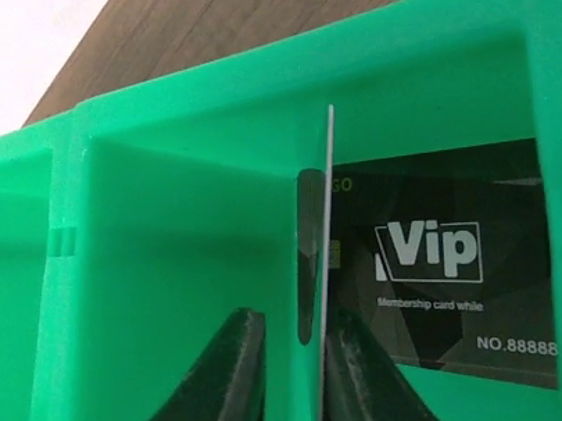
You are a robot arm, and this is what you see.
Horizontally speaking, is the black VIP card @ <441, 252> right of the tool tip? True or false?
True
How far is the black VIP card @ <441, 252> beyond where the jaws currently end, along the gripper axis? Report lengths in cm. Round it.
4 centimetres
